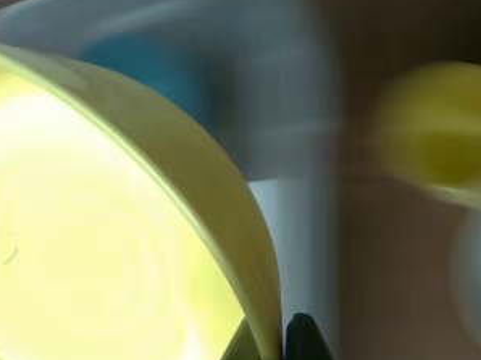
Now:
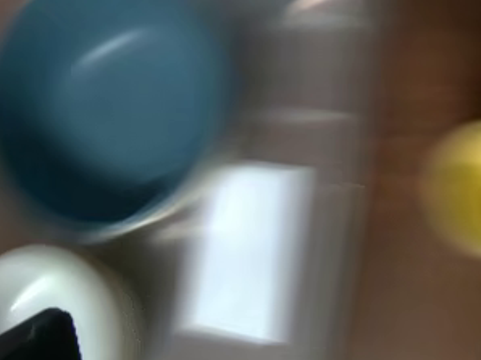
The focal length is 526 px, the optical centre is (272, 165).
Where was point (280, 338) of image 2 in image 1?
hidden
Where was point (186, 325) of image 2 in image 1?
hidden
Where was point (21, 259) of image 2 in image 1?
hidden
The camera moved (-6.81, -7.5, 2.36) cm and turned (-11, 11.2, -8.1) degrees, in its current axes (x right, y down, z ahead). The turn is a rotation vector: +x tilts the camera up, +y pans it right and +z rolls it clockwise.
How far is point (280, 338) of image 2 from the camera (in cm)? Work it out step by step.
Match in image 1: hidden, so can't triangulate
Depth ≈ 36.5 cm
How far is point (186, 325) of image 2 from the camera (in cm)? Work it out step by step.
Match in image 1: hidden, so can't triangulate
Depth ≈ 38.1 cm
